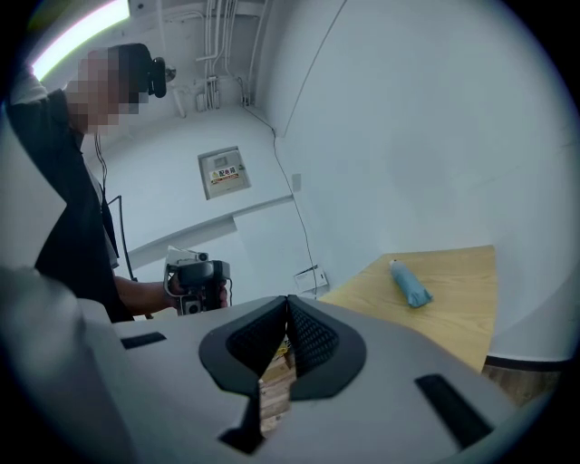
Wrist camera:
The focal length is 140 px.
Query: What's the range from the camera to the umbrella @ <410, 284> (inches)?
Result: 14.0 in
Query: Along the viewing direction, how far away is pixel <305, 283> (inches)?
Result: 54.0 in
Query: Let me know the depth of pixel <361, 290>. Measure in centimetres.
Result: 53.2 cm
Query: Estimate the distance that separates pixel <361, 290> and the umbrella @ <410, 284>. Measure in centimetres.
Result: 21.6 cm
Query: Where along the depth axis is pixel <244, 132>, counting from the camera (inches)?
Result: 56.3 in
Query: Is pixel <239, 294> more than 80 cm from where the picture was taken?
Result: Yes
